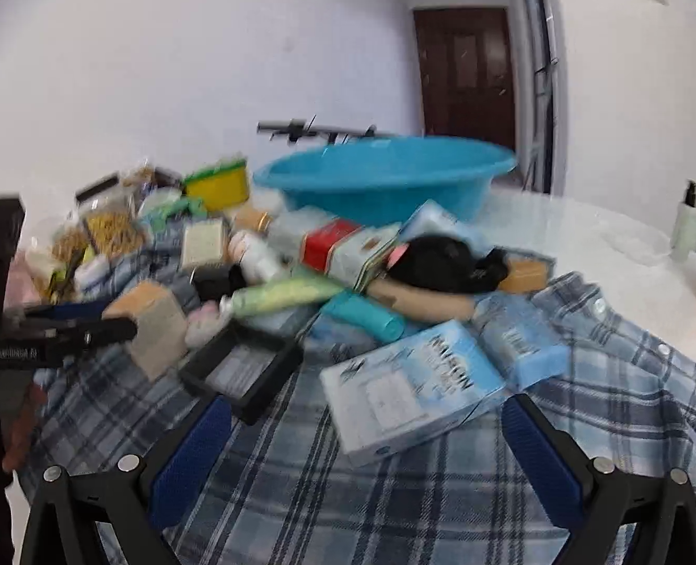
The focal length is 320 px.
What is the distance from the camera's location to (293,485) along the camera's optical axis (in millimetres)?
145

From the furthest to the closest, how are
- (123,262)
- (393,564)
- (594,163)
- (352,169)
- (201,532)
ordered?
(594,163), (352,169), (123,262), (201,532), (393,564)

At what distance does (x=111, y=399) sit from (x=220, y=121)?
1.061 m

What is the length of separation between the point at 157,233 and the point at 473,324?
1.772 feet

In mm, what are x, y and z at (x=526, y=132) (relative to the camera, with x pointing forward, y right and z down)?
(2755, 1861, -1626)

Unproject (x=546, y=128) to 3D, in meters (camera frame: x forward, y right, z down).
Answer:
(1.974, 1.545, -1.254)

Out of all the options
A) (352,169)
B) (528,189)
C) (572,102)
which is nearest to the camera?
(352,169)

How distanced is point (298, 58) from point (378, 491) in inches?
67.08

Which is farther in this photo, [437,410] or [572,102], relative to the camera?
[572,102]

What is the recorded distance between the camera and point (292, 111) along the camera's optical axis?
1.356 meters

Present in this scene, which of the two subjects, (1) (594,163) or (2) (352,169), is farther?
(1) (594,163)

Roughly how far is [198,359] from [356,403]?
0.129m

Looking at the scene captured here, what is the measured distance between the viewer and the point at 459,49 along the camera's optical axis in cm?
300.1

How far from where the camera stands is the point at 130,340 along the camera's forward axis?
0.174m

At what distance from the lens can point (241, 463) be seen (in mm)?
159

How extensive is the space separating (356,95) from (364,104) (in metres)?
0.155

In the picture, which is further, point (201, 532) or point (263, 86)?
point (263, 86)

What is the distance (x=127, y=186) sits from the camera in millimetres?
630

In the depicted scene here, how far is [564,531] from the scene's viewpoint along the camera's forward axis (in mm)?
88

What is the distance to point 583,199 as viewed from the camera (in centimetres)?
122.7

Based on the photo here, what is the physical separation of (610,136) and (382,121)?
1.830m

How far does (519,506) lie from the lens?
0.107 metres

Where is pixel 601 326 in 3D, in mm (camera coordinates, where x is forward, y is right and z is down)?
(197, 203, 32)
